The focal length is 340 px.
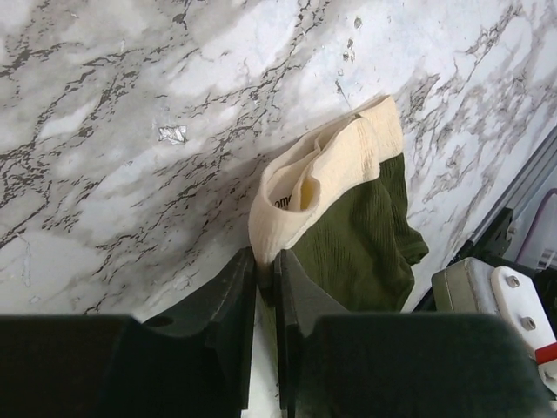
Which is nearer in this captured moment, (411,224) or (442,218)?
(411,224)

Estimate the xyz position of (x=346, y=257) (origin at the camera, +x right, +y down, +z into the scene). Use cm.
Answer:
(4.2, 2.8, 21.9)

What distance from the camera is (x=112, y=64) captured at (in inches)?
4.63

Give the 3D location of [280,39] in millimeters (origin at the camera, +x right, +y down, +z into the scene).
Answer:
(0, -81, 158)

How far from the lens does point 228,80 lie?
0.15 m

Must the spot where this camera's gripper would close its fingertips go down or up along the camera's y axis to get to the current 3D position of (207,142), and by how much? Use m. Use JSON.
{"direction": "up", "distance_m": 0.050}

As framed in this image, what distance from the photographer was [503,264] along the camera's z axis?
39.5cm

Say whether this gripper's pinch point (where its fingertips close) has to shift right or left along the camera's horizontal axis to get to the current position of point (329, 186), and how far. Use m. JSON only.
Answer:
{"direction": "right", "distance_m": 0.032}

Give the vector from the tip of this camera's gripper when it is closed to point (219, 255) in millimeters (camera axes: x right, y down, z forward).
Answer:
(-24, 2, 22)

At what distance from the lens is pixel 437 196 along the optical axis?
0.31m

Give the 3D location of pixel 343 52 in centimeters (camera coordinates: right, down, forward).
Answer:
(3.4, -8.7, 18.5)

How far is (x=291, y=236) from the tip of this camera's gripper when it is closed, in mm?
14

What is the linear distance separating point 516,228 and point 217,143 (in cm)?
49.5

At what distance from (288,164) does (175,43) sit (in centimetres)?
7.4

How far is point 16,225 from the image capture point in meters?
0.11

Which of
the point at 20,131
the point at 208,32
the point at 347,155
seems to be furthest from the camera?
the point at 347,155

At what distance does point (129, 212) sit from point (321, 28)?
0.419 ft

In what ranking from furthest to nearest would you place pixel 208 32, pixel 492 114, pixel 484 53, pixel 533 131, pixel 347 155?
pixel 533 131 > pixel 492 114 > pixel 484 53 > pixel 347 155 > pixel 208 32

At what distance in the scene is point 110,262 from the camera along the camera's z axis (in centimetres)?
13.7

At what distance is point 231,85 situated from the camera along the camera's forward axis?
149 millimetres

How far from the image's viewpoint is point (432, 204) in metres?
0.30

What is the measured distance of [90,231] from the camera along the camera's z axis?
129 mm

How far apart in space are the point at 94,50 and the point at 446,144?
10.64 inches

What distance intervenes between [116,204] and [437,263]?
0.32 m

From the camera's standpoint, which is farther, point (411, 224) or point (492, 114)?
point (492, 114)

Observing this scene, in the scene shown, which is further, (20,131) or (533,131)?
(533,131)

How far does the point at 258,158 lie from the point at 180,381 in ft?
0.41
